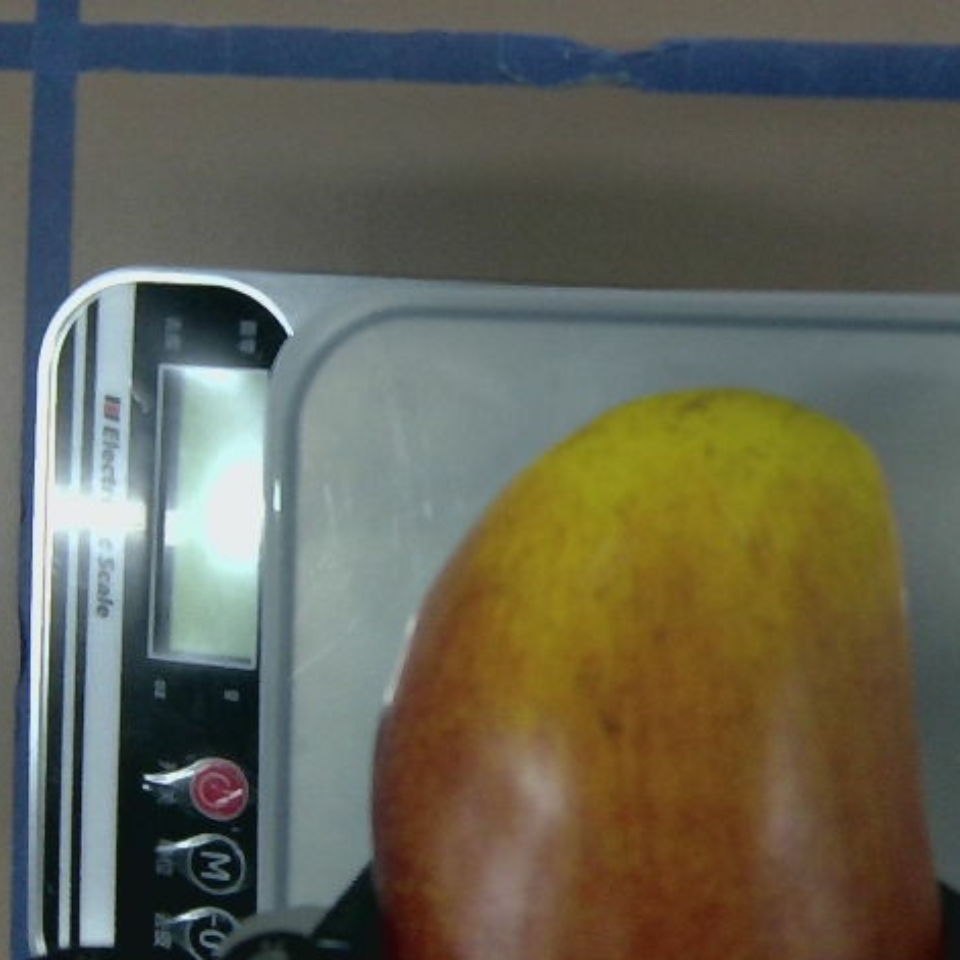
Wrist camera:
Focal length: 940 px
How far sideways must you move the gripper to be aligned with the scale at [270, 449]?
61mm to the left
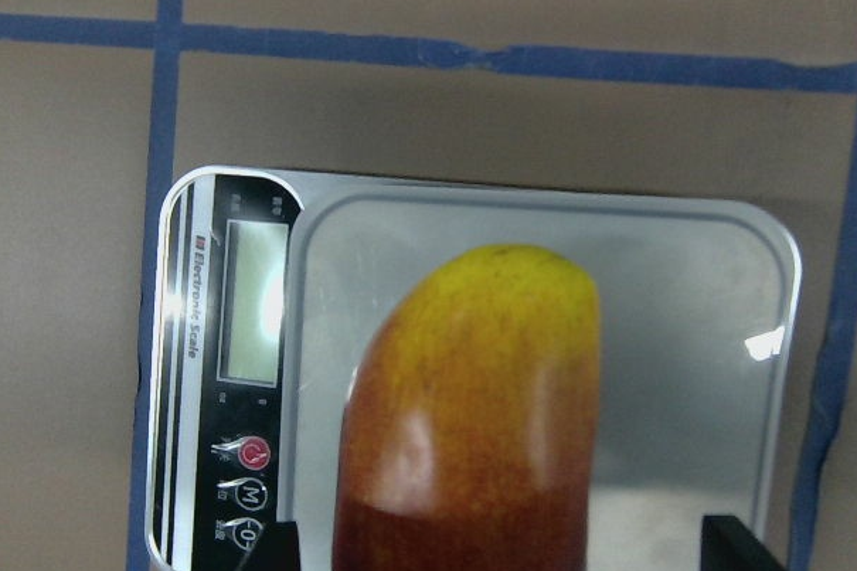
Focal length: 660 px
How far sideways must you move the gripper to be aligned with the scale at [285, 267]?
65mm to the left
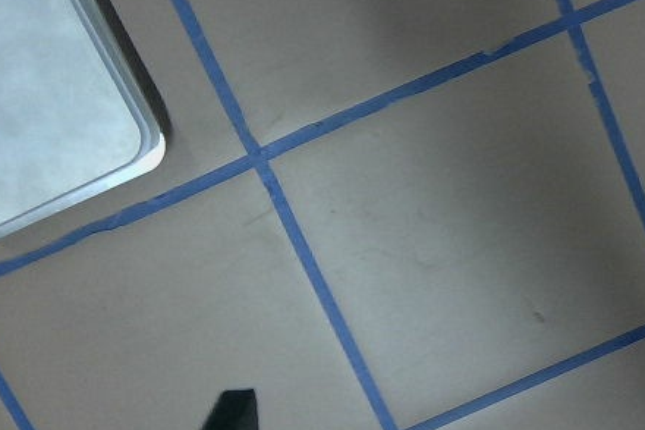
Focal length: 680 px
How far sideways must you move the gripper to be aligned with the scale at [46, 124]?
244mm to the left
